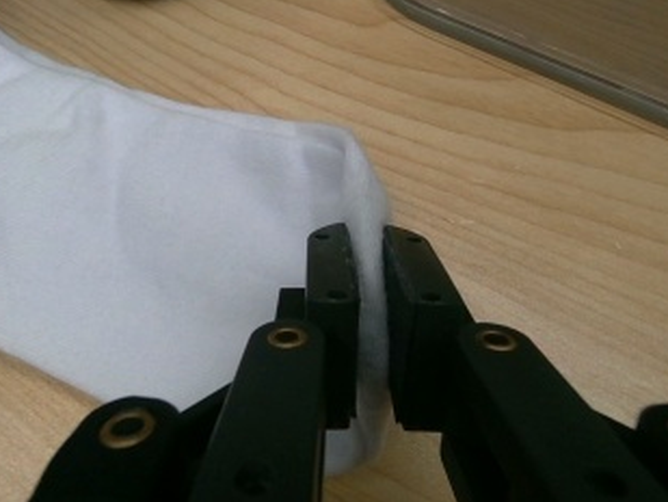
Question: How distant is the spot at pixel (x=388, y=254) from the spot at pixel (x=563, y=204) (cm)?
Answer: 7.6 centimetres.

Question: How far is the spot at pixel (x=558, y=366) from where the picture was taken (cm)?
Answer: 12.2 centimetres.

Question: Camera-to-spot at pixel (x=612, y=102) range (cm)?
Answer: 16.0 centimetres.

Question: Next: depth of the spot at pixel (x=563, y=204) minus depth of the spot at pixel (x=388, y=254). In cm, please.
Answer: 4.7 centimetres.

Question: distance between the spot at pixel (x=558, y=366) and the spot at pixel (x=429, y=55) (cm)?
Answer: 11.2 centimetres.

